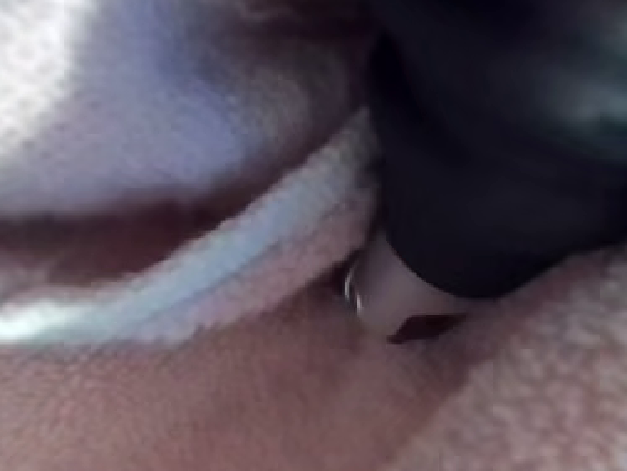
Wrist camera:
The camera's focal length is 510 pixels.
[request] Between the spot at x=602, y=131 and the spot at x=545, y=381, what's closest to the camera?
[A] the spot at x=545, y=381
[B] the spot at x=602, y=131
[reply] [B] the spot at x=602, y=131
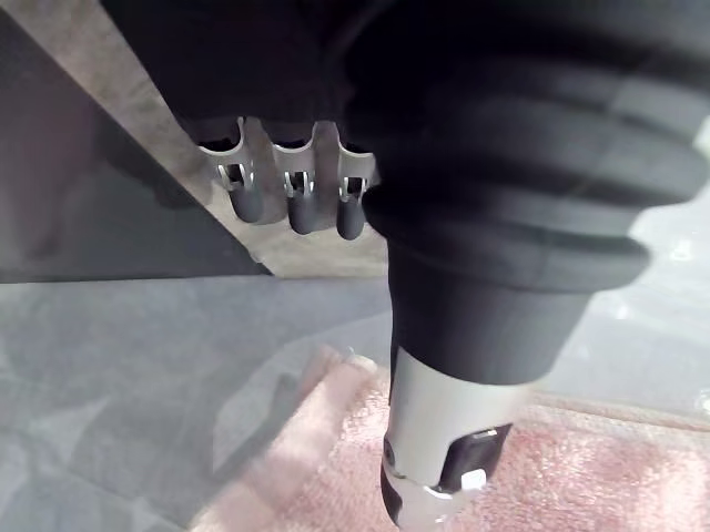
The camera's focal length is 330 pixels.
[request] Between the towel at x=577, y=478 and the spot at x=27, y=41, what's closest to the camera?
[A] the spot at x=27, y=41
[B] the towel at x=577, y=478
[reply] [A] the spot at x=27, y=41
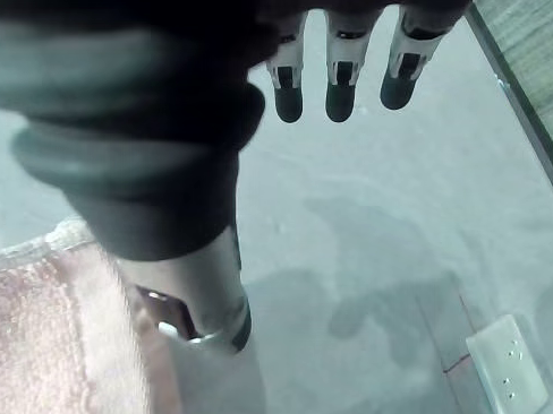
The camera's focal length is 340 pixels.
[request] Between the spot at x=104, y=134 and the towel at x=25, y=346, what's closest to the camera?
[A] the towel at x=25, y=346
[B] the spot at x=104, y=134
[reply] [B] the spot at x=104, y=134
